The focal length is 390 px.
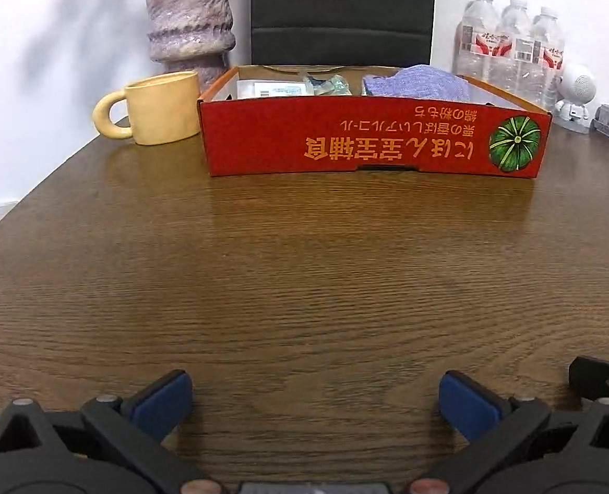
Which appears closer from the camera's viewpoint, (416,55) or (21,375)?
(21,375)

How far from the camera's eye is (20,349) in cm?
16.6

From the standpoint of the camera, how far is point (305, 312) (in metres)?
0.191

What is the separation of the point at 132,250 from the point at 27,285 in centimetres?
8.0

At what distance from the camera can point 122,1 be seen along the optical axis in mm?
521

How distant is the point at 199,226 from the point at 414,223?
14.9 centimetres

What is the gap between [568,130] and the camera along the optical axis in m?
0.569

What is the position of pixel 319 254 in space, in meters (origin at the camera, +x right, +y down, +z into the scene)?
(0.009, 0.004, 0.233)

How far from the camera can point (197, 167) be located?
359 millimetres

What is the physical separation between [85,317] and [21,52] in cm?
70.3

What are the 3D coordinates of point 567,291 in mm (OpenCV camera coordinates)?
(160, 24, 198)

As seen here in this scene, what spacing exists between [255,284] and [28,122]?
733mm

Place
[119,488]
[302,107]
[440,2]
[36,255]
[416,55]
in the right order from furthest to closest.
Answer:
[440,2] → [416,55] → [302,107] → [36,255] → [119,488]

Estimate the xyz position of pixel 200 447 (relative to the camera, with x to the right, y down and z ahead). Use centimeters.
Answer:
(-4.0, 7.4, 12.8)

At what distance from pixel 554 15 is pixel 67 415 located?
79.6cm

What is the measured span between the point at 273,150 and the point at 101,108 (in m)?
0.261

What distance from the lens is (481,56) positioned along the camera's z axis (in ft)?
1.776

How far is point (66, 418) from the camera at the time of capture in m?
0.080

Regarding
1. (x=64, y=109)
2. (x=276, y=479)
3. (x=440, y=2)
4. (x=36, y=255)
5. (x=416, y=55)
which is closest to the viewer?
(x=276, y=479)

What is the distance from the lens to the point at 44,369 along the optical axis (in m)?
0.156

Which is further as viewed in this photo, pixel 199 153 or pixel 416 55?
pixel 416 55

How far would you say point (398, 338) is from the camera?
0.174m

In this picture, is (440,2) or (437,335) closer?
(437,335)
